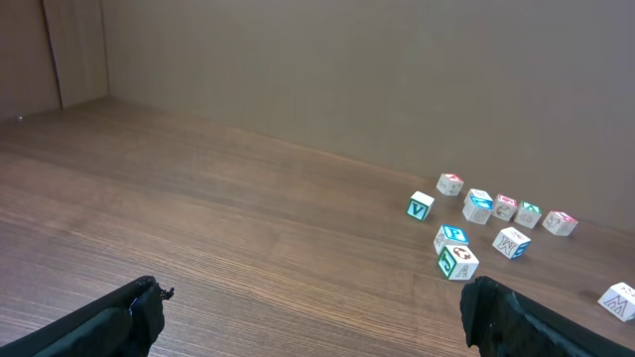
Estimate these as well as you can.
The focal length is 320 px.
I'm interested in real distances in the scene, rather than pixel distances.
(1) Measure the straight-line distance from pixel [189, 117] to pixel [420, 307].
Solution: roughly 55.6 centimeters
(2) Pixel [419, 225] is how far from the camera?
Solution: roughly 47.1 centimeters
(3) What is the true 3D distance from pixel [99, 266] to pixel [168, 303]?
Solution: roughly 8.1 centimeters
